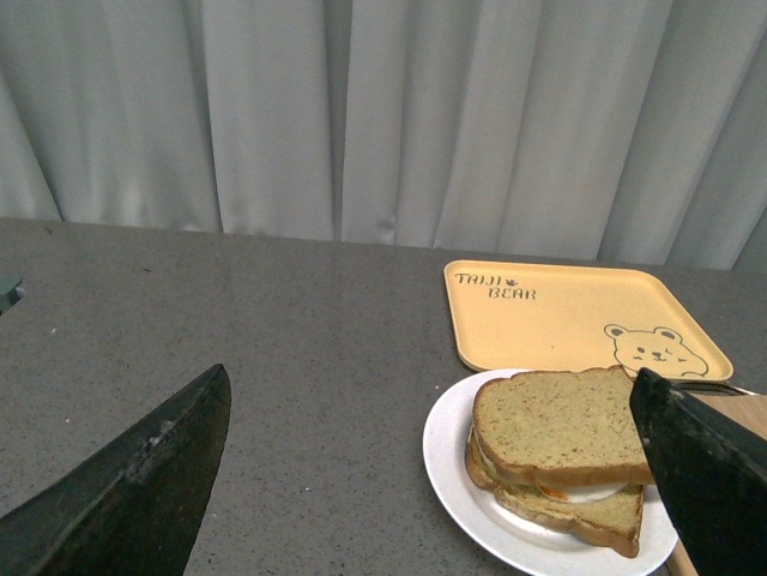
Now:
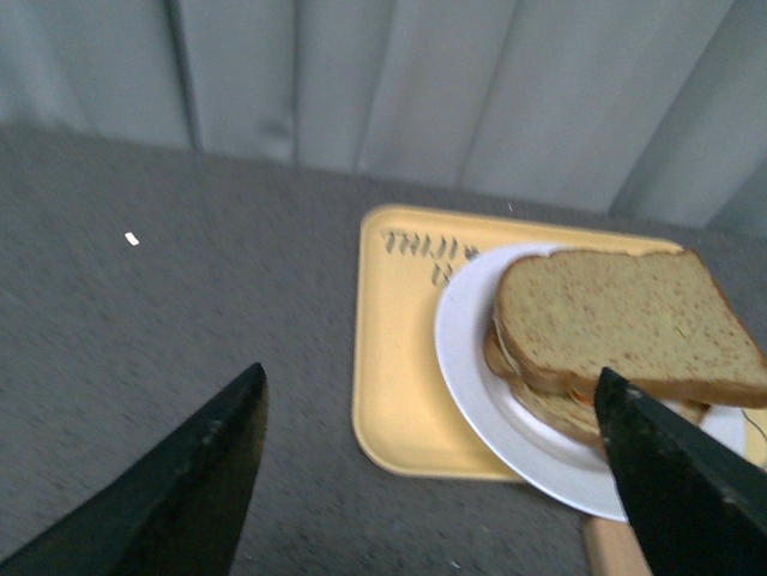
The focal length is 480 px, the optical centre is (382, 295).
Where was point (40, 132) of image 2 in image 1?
[250, 239]
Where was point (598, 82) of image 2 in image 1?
[569, 179]
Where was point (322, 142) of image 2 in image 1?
[413, 230]
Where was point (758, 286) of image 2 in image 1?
[702, 291]
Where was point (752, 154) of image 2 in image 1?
[674, 211]
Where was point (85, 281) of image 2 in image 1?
[299, 302]
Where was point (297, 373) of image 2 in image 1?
[423, 337]
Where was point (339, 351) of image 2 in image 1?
[443, 327]
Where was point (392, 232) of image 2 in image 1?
[461, 273]
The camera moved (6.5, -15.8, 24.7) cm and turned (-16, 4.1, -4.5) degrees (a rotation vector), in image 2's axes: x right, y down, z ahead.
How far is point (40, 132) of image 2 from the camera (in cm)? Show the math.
Same point in image 1: (250, 239)
Lens distortion: small
Without the rotation = (250, 239) rotated by (16, -4.1, 4.5) degrees = (211, 78)
Disparity in x = 211 - 40 = 171 px
Pixels from centre = 211 - 382 = -171 px
Depth = (focal length * move right - pixels from centre * move ahead) / disparity = (480 * 6.5 - (-171) * 24.7) / 171 = (3120 - (-4223.7)) / 171 = 7343.7 / 171 = 42.9 cm
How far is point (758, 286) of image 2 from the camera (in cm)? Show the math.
Same point in image 1: (702, 291)
Lens distortion: small
Without the rotation = (702, 291) rotated by (16, -4.1, 4.5) degrees = (669, 181)
Disparity in y = 181 - 286 = -105 px
Pixels from centre = 181 - 295 = -114 px
Depth = (focal length * move down - pixels from centre * move ahead) / disparity = (480 * (-15.8) - (-114) * 24.7) / (-105) = (-7584 - (-2815.8)) / (-105) = -4768.2 / (-105) = 45.4 cm
